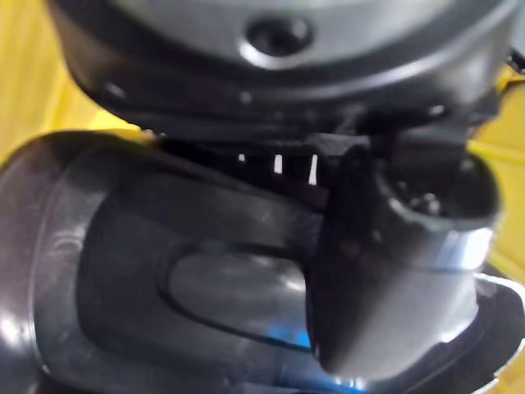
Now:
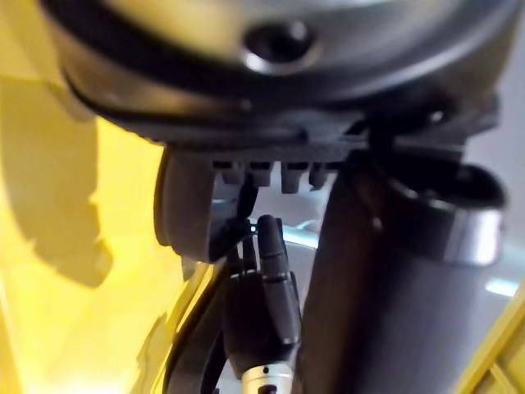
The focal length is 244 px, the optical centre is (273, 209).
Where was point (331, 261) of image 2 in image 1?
on the gripper
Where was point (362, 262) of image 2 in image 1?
on the gripper
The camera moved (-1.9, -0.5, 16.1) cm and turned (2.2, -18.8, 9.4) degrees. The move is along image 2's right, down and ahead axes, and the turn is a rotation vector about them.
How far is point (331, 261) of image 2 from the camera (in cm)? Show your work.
Match in image 1: it moves with the camera, so can't triangulate
Estimated depth ≈ 5.9 cm
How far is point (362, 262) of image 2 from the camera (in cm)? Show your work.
Match in image 1: it moves with the camera, so can't triangulate
Estimated depth ≈ 5.1 cm
